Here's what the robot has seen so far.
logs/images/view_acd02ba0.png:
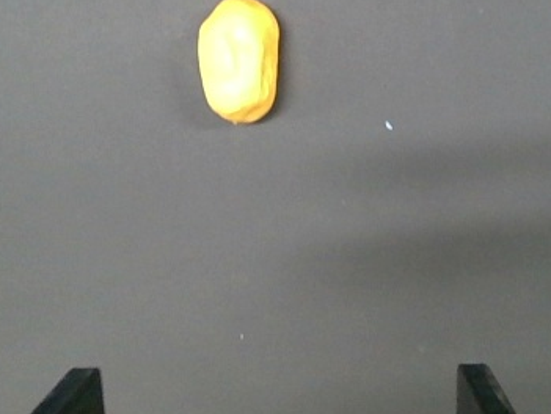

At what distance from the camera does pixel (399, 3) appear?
458 millimetres
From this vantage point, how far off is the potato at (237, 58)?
436 millimetres
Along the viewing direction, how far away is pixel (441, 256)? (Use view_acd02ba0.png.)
510 millimetres
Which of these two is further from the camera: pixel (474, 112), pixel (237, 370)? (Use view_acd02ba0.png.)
pixel (237, 370)
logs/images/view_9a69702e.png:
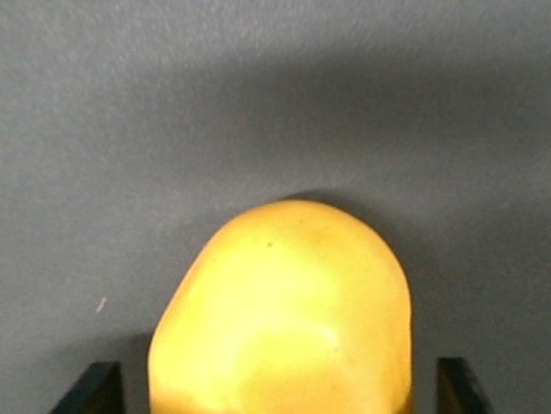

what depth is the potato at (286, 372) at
110 millimetres
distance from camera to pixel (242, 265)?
115 millimetres
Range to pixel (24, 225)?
157 millimetres
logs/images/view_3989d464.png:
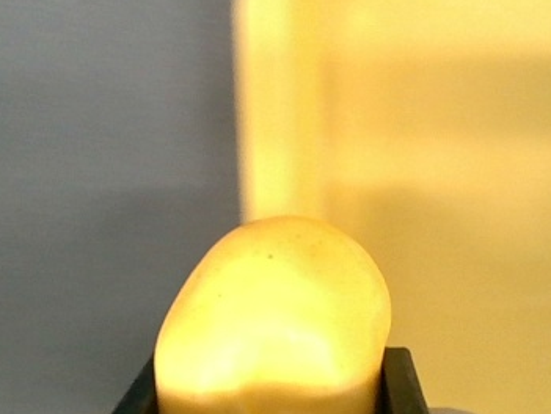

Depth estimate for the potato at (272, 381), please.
129 millimetres
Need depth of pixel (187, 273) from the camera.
240 millimetres
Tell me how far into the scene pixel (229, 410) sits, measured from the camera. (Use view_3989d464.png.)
129 millimetres
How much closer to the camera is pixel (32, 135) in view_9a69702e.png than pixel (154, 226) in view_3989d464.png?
82 millimetres
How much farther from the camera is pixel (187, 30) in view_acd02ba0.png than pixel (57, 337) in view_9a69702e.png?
315 millimetres
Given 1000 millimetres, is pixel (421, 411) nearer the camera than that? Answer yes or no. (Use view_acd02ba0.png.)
yes
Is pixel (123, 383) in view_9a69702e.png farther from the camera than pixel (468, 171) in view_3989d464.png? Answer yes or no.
no
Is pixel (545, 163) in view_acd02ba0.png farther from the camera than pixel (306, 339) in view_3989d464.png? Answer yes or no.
yes
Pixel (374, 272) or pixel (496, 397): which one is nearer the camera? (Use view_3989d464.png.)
pixel (374, 272)
